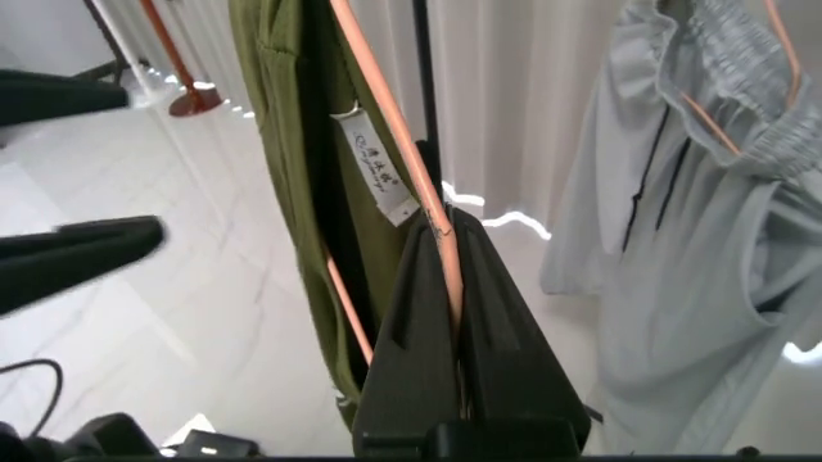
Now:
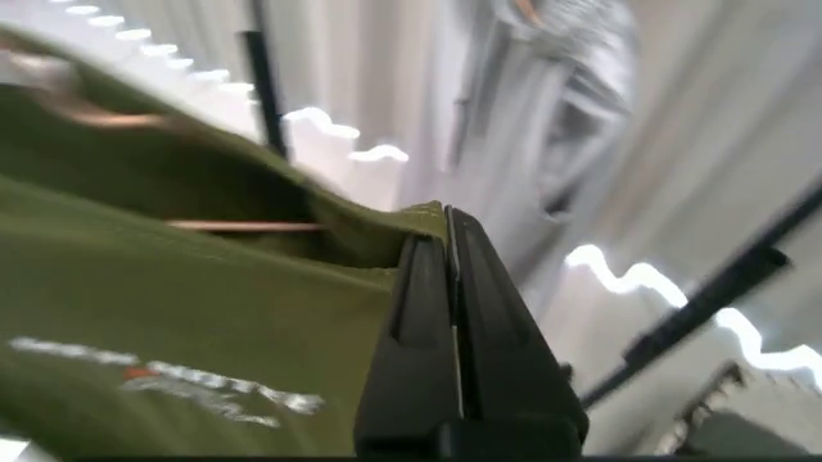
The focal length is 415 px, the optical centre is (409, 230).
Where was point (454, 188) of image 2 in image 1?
[620, 269]
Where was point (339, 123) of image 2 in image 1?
[464, 193]
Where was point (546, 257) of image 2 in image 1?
[752, 353]
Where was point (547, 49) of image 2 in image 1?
[751, 173]
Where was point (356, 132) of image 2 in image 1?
[481, 200]
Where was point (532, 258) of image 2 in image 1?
[736, 351]
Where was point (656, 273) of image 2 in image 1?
out of view
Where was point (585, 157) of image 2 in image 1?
[803, 267]
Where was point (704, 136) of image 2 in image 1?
out of view
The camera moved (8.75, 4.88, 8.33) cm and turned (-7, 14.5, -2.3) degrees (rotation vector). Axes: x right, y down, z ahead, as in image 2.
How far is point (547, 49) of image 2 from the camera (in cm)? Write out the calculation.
Same point in image 1: (751, 173)
Lens distortion: small
With the camera's turn undone = (751, 173) rotated by (7, -14.5, 2.3) degrees = (610, 143)
Disparity in y = 143 - 49 = 94 px
Pixels from centre = 143 - 230 = -87 px
Depth = (focal length · move down - pixels from centre · move ahead) / disparity = (415 · 4.88 - (-87) · 8.33) / 94 = (2025.2 - (-724.71)) / 94 = 2749.91 / 94 = 29.3 cm
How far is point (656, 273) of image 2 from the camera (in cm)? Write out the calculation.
Same point in image 1: out of view, so can't triangulate
Depth by eye ≈ 130.5 cm
